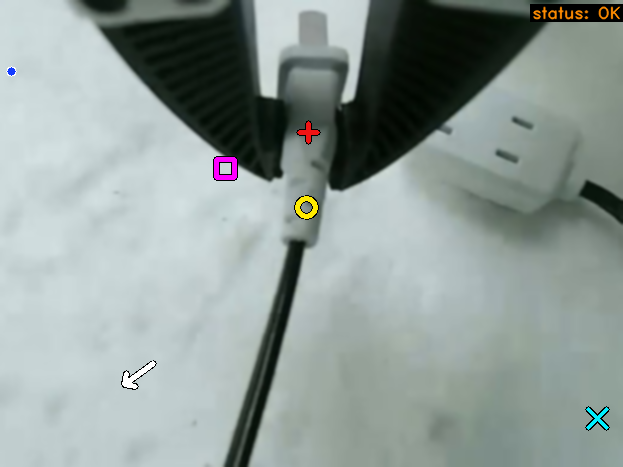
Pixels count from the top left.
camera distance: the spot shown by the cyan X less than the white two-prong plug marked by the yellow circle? no
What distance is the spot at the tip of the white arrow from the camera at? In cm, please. approx. 17.0 centimetres
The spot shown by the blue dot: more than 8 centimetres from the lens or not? yes
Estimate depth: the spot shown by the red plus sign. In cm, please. approx. 12.5 centimetres
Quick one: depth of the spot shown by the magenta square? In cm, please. approx. 18.5 centimetres
